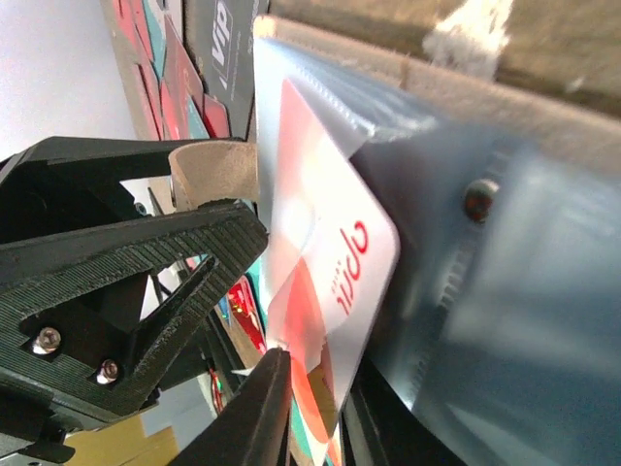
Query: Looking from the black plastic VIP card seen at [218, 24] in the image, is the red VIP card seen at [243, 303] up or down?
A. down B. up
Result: A
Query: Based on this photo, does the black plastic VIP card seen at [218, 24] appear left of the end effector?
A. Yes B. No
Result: A
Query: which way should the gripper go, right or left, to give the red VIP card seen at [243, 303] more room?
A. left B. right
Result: B
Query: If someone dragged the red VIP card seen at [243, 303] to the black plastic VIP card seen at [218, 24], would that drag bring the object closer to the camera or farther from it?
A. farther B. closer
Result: B
